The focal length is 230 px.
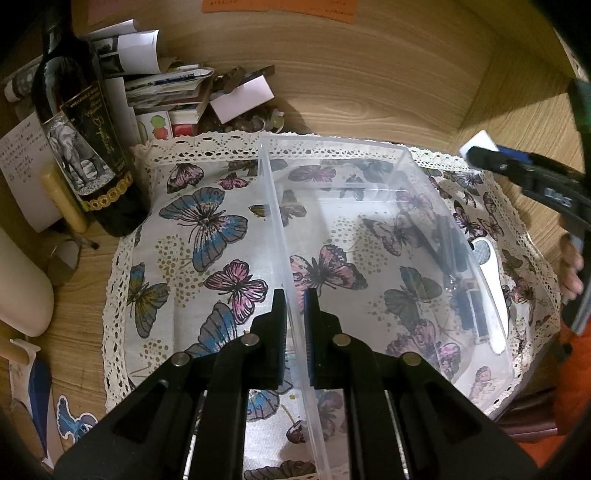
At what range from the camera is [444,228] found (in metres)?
0.179

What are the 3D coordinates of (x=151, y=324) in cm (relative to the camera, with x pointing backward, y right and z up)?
(-15.1, -12.0, -7.2)

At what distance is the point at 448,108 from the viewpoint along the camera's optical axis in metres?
0.338

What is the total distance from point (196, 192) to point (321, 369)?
0.224 meters

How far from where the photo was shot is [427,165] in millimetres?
345

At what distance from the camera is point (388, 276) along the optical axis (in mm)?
211

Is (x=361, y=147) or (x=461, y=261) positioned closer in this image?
(x=461, y=261)

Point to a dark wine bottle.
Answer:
[78, 140]

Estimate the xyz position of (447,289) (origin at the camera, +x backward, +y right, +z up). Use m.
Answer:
(-0.208, 0.170, -0.057)

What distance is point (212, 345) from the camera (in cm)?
15.3

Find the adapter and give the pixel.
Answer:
(480, 142)

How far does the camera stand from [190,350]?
0.146m

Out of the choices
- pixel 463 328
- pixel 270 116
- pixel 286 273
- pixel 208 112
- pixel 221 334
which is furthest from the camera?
pixel 270 116

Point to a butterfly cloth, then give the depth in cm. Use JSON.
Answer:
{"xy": [207, 229], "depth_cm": 21.2}

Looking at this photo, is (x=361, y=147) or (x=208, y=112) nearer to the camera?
(x=361, y=147)

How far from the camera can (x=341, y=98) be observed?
1.044 ft

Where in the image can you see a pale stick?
(65, 199)

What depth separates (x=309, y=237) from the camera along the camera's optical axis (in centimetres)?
22.5

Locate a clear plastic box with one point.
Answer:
(369, 177)

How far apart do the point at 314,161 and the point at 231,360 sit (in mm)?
200

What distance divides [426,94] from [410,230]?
295mm

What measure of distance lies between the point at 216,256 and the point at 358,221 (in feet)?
0.505
